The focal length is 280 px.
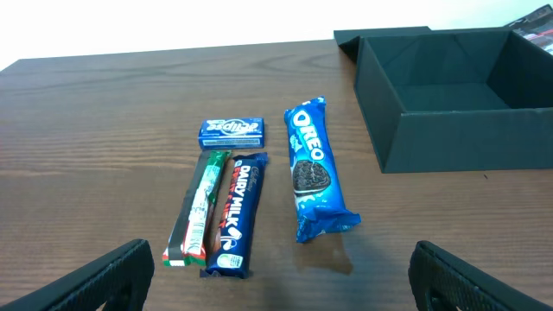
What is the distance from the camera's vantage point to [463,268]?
0.236 ft

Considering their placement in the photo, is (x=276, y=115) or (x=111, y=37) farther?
(x=111, y=37)

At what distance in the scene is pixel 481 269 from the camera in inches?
8.87

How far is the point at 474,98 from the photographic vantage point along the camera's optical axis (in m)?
0.394

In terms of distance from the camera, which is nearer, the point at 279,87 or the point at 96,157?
the point at 96,157

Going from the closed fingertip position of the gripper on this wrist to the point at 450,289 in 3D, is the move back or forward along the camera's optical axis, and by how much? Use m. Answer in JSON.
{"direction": "back", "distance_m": 0.022}

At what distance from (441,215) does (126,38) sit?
0.646m

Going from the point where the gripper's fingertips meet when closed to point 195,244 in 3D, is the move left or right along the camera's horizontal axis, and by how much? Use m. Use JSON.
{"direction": "left", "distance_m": 0.069}

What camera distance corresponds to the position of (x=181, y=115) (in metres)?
0.405

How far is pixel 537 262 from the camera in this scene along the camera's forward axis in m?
0.228

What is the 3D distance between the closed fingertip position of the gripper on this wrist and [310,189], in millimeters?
148

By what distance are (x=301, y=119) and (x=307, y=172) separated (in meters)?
0.082

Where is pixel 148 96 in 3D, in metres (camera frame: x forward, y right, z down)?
(0.451, -0.211, -0.097)

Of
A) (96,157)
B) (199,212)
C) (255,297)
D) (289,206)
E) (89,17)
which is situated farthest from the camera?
(89,17)

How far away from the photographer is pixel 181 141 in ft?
1.187

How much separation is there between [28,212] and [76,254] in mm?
91

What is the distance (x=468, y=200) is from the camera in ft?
0.899

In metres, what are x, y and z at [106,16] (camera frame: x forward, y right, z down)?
(0.556, -0.346, -0.279)

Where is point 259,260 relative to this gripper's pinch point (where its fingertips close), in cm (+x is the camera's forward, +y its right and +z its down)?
(14.6, -1.6, 5.6)

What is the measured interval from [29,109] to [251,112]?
0.361 meters

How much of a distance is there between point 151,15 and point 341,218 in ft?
1.822

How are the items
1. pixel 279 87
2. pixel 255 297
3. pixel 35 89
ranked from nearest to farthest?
pixel 255 297 < pixel 279 87 < pixel 35 89

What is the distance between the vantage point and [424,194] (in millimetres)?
282

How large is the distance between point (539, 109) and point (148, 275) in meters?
0.330

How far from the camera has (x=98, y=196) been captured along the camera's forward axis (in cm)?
30.3

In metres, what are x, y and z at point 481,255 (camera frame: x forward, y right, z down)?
(0.234, 0.171, 0.083)

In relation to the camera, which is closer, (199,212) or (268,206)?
(199,212)
